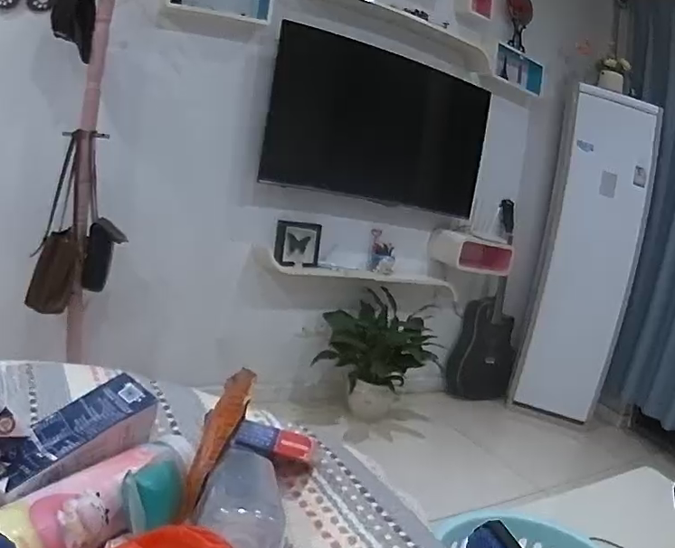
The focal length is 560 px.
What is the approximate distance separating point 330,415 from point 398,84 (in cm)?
138.2

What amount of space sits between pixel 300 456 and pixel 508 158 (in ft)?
8.476

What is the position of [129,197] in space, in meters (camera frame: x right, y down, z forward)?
(-0.693, -0.278, 1.801)

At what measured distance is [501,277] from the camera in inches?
110.71

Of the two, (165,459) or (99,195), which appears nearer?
(165,459)

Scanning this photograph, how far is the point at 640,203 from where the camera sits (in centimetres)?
245.7

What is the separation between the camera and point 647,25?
2683 millimetres

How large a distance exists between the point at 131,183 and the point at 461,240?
1422mm

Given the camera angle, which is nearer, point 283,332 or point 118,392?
point 118,392

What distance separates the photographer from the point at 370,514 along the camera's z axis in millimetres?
398

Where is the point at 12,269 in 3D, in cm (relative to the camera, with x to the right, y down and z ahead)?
(-106.5, -4.9, 162.6)

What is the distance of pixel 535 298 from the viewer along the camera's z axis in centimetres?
278.3

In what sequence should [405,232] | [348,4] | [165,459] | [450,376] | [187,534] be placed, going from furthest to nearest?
1. [450,376]
2. [405,232]
3. [348,4]
4. [165,459]
5. [187,534]

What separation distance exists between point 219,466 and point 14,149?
165.5 cm

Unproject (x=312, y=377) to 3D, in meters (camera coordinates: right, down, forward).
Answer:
(-0.104, 0.441, 2.354)

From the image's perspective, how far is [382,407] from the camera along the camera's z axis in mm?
2224

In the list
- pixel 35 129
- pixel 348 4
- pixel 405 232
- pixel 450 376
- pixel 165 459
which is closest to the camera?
pixel 165 459

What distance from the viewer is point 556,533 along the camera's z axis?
0.569 metres

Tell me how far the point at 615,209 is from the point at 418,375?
1307 mm

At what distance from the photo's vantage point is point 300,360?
230.8 cm

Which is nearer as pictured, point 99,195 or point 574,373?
point 99,195

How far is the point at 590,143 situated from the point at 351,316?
1486mm

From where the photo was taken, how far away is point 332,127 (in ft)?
6.808
